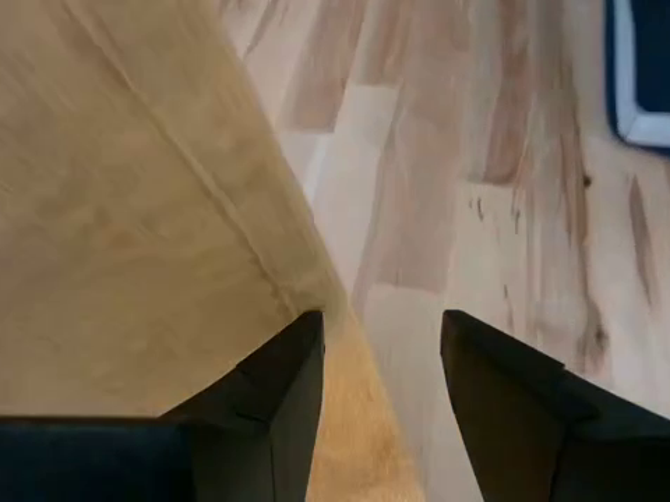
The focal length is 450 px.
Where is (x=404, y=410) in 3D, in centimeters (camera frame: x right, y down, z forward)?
(3.5, 8.0, 22.6)

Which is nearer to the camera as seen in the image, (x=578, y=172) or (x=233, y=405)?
(x=233, y=405)

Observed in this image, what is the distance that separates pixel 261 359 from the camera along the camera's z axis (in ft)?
0.26

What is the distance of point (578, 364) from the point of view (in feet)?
0.77

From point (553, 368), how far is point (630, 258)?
0.771 ft

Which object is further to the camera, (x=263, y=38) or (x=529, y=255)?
(x=263, y=38)

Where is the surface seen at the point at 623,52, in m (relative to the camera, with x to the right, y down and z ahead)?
(0.201, -0.139, 0.316)

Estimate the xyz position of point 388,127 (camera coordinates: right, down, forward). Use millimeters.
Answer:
(38, -88, 322)

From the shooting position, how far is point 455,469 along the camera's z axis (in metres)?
0.21

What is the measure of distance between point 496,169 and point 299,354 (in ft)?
0.85

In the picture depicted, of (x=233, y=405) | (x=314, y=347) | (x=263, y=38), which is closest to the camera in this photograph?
(x=233, y=405)

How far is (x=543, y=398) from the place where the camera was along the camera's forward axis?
0.06 meters

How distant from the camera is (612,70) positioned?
33.5 cm

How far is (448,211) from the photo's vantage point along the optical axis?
285 mm

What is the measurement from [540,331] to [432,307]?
0.06 m

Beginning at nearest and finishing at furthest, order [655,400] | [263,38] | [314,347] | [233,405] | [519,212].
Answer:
1. [233,405]
2. [314,347]
3. [655,400]
4. [519,212]
5. [263,38]

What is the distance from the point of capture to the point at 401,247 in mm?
273

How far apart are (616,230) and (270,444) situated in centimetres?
28.3

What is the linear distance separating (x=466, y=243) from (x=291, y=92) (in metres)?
0.18

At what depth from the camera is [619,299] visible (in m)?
0.25

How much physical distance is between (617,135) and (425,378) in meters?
0.22

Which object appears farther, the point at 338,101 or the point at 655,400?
the point at 338,101

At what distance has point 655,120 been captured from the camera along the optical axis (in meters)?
0.28
